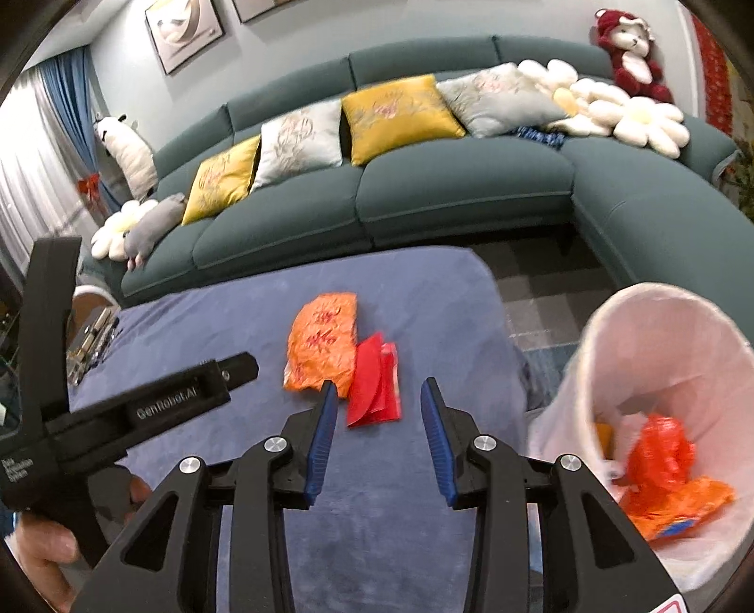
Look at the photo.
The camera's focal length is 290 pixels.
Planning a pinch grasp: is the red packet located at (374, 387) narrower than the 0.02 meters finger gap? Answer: no
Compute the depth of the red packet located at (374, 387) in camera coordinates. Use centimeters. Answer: 26.4 centimeters
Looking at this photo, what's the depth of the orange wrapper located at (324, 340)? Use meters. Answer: 0.318 meters
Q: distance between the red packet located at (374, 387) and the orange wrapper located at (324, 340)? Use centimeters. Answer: 8.7 centimeters
